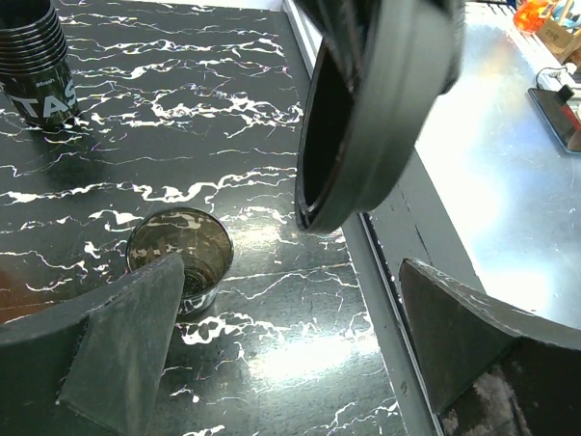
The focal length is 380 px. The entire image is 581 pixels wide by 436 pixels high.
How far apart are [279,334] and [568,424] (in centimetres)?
34.9

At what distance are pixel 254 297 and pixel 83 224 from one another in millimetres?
204

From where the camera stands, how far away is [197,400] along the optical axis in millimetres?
347

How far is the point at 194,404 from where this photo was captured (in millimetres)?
345

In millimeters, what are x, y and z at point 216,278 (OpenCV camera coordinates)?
(-79, 64, 402)

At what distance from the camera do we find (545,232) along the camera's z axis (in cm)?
53.7

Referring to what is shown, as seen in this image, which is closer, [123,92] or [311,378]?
[311,378]

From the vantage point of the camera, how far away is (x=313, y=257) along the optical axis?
44.8 centimetres

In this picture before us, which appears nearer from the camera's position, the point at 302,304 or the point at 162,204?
the point at 302,304

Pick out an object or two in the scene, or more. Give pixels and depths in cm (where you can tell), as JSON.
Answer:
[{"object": "takeout coffee", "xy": [205, 247]}, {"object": "squat black ringed lid", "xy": [375, 110], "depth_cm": 9.0}]

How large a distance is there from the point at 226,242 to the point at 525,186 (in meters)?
0.50

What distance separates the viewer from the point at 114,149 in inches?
18.56

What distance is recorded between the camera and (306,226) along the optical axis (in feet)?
0.40

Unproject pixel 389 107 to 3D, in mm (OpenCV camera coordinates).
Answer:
(24, -27, 90)

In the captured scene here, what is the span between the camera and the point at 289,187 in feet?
1.62

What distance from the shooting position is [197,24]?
0.63 meters

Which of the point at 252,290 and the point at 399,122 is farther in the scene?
the point at 252,290

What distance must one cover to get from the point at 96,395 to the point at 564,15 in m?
2.91
